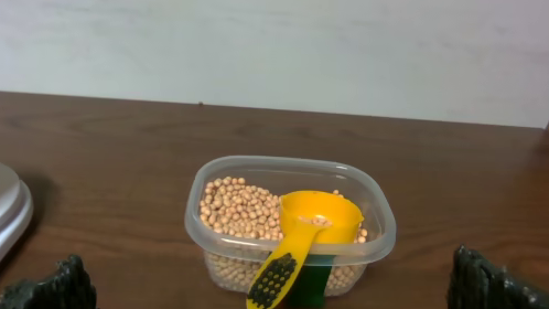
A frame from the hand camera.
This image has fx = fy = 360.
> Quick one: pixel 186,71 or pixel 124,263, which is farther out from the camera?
pixel 186,71
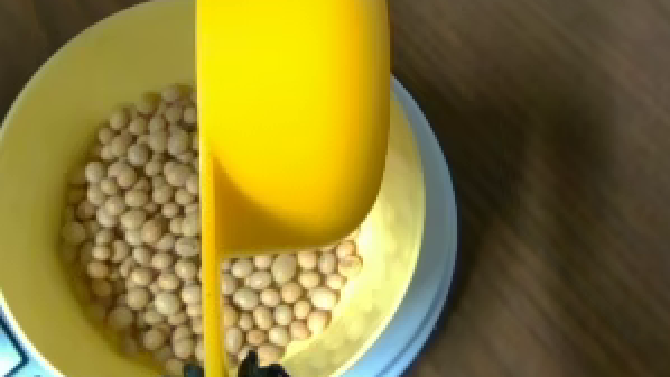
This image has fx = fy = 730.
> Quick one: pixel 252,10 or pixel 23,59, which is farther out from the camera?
pixel 23,59
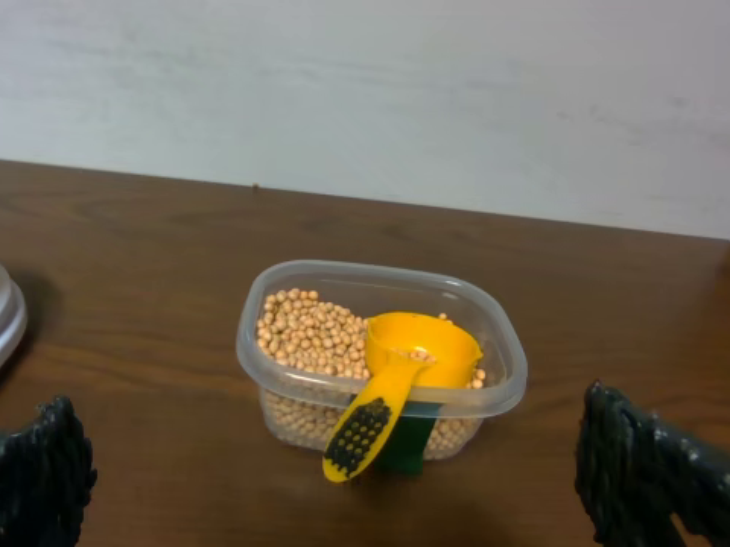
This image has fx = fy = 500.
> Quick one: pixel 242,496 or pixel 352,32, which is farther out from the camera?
pixel 352,32
